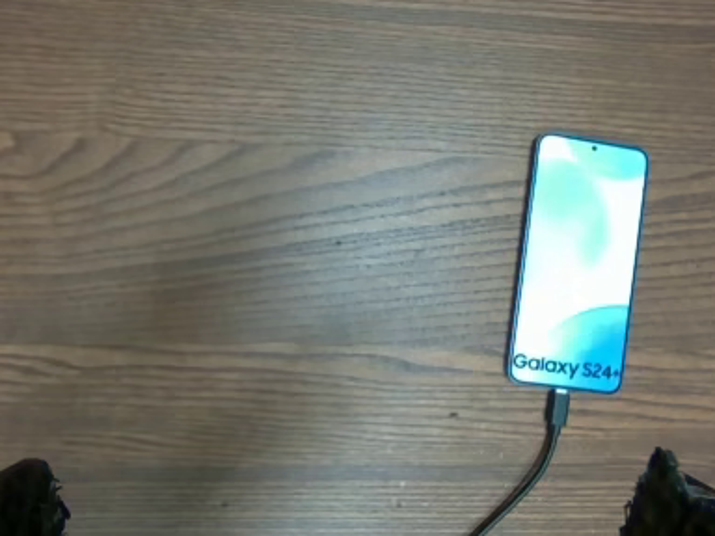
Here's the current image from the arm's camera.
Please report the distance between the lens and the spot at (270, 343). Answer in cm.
36.7 centimeters
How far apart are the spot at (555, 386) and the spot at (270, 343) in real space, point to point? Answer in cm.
18.0 centimeters
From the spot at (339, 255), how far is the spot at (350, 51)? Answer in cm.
12.8 centimeters
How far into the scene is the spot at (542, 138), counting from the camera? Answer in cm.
38.4 centimeters
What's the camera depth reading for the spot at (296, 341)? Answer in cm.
36.9 centimeters
